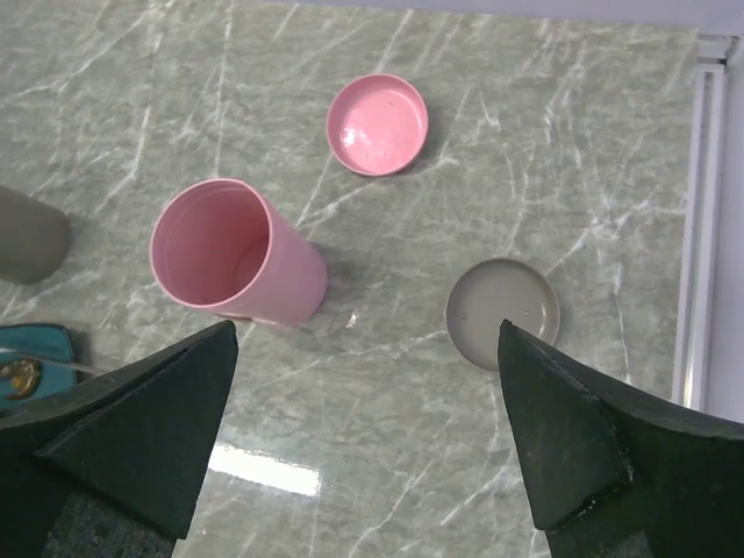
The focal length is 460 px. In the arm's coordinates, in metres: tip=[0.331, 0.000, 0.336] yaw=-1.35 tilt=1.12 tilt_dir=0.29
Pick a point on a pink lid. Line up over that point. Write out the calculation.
Pink lid: at (378, 119)
Spot straight below the gripper: (428, 371)
Error right in the image: about -0.049 m
Error up in the image: about 0.280 m
Image right, in the arm's axes = (cos(yaw), sin(yaw)) = (cos(-1.35), sin(-1.35)) = (0.219, -0.976)
Image up, in the arm's axes = (-sin(yaw), cos(yaw)) = (0.976, 0.219)
Move = error right * image right + error up * image up = -0.049 * (0.219, -0.976) + 0.280 * (0.976, 0.219) = (0.263, 0.109) m
Target = tip + move = (0.331, 0.000) + (0.263, 0.109) = (0.594, 0.109) m
Length of the move = sqrt(0.263^2 + 0.109^2) = 0.285 m
Lined up to begin with (within 0.02 m)? 0.285 >= 0.02, so no
